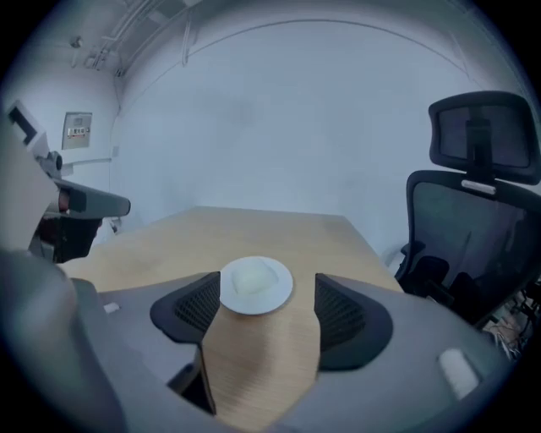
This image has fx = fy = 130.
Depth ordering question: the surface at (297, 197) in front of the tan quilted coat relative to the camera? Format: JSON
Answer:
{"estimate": null}
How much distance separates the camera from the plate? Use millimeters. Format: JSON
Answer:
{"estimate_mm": 228}
